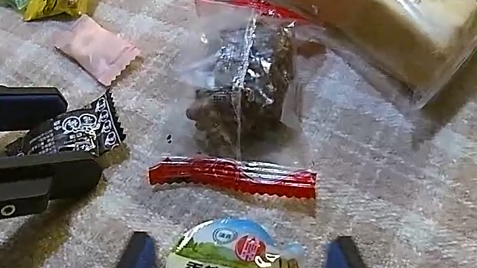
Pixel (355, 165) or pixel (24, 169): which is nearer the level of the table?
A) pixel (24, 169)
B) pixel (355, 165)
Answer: B) pixel (355, 165)
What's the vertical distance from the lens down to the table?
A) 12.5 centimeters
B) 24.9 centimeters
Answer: A) 12.5 centimeters
